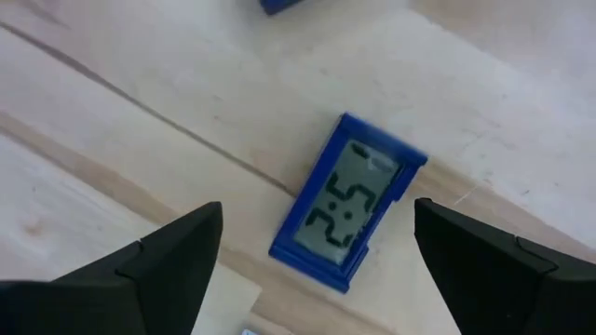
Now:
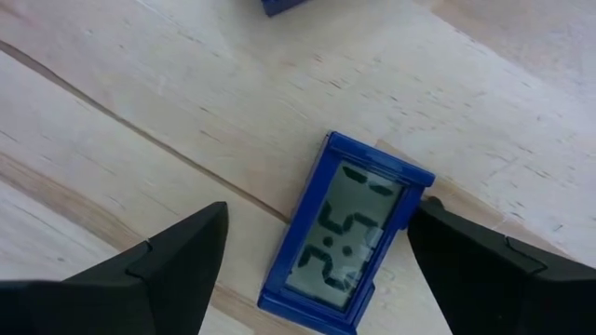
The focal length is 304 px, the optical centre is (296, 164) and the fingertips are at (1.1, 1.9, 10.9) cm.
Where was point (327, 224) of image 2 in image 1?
[333, 190]
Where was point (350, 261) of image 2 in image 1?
[350, 224]
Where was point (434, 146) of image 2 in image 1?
[415, 124]
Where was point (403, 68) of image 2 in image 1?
[387, 56]
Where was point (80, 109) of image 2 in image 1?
[112, 100]
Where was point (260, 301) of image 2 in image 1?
[271, 251]
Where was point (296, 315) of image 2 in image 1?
[301, 266]
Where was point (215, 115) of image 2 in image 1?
[226, 102]
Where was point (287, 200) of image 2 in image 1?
[290, 174]
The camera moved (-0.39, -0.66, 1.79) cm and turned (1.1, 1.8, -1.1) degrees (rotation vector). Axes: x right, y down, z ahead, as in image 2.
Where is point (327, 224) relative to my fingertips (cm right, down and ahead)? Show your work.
Match in image 1: (333, 190)
Lens distortion: small
Corrected for the turn = (333, 190) rotated by (-1.1, -1.8, 1.1) degrees = (323, 196)
Disparity in y = 196 - 224 = -28 px
Pixels from centre = 196 - 164 = 32 px
Depth = (focal length * move down - pixels from centre * move ahead) / disparity = (304 * (-0.66) - 32 * 1.79) / (-28) = (-200.64 - 57.28) / (-28) = -257.92 / (-28) = 9.2 cm
Right of the camera = (x - centre x) * depth / focal length = (327 - 296) * 9.2 / 304 = 0.9 cm
Down from the camera = (y - centre y) * depth / focal length = (224 - 164) * 9.2 / 304 = 1.8 cm
Offset = (right, down, depth) - fingertips = (0.9, 1.8, 9.2) - (1.1, 1.9, 10.9) = (-0.2, -0.1, -1.7) cm
Between the fingers? yes
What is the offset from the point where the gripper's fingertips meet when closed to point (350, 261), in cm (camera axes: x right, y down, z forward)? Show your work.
Match in image 1: (350, 224)
Lens distortion: small
Corrected for the turn = (350, 224) rotated by (-1.1, -1.8, 1.1) degrees = (339, 231)
Disparity in y = 231 - 261 = -30 px
Pixels from centre = 231 - 164 = 67 px
Depth = (focal length * move down - pixels from centre * move ahead) / disparity = (304 * (-0.66) - 67 * 1.79) / (-30) = (-200.64 - 119.93) / (-30) = -320.57 / (-30) = 10.7 cm
Right of the camera = (x - centre x) * depth / focal length = (350 - 296) * 10.7 / 304 = 1.9 cm
Down from the camera = (y - centre y) * depth / focal length = (261 - 164) * 10.7 / 304 = 3.4 cm
Offset = (right, down, depth) - fingertips = (1.9, 3.4, 10.7) - (1.1, 1.9, 10.9) = (0.8, 1.5, -0.2) cm
Between the fingers? maybe
